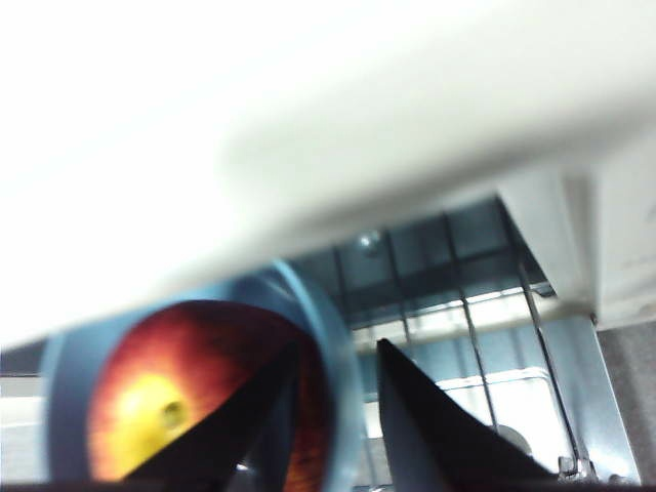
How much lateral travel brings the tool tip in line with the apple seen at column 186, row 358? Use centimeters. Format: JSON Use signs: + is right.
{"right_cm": -4.1}
